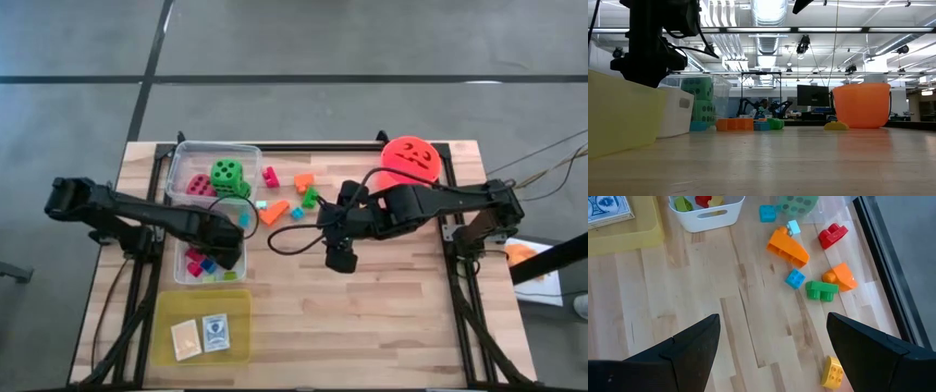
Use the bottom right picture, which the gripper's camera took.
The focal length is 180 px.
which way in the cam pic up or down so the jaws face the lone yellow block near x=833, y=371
The gripper, to aim squarely at the lone yellow block near x=833, y=371, must move in the image down.
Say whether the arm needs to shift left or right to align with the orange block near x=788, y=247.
In this image, the orange block near x=788, y=247 sits on the gripper's right.
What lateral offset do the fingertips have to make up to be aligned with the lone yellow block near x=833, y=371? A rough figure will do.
The arm's lateral step to align the jaws with the lone yellow block near x=833, y=371 is 136 mm to the right.
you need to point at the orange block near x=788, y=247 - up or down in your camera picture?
To aim directly at the orange block near x=788, y=247, the end effector must shift, in its own camera frame, up.
